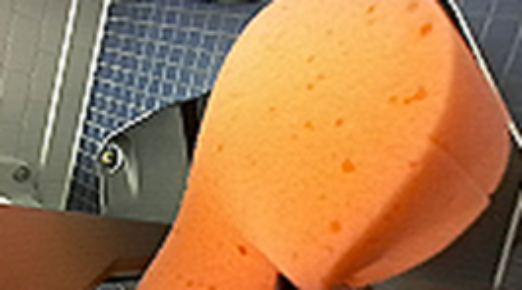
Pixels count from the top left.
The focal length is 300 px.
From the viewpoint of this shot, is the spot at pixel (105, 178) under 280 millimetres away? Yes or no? no
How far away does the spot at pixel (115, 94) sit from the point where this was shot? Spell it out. nine hundred fifty-one millimetres
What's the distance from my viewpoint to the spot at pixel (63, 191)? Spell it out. one thousand eighteen millimetres
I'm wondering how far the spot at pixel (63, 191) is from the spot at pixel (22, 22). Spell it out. five hundred forty-eight millimetres
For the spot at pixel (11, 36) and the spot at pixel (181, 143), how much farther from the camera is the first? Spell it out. two hundred fifty-four millimetres
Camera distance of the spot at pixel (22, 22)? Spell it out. seven hundred eighty-eight millimetres
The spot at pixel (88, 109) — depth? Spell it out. one thousand two millimetres
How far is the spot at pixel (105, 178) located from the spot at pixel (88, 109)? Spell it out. five hundred twenty-three millimetres
